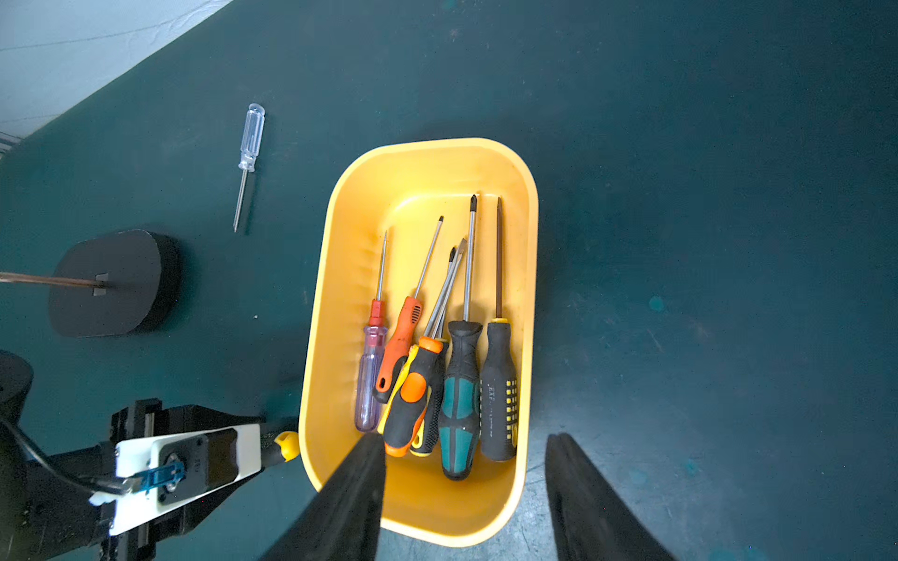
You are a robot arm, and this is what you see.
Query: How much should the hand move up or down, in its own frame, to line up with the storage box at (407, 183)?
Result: up: 3.0 centimeters
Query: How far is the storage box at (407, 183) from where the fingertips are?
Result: 24.0 centimeters
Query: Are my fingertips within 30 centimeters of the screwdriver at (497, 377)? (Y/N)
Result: Y
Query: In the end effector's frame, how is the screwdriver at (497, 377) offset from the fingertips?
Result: right: 2.9 centimeters, down: 8.2 centimeters, forward: 12.1 centimeters
